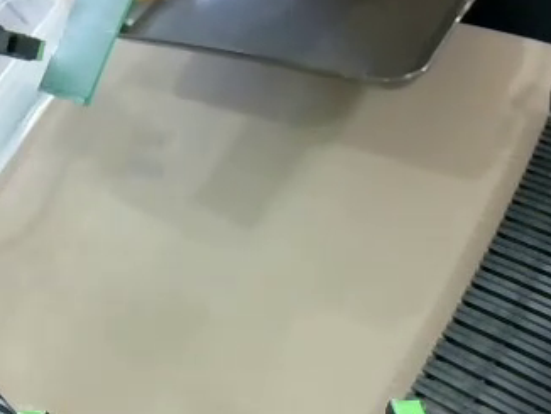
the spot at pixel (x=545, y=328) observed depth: 423 millimetres.
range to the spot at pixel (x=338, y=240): 556 millimetres.
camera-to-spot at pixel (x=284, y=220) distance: 590 millimetres.
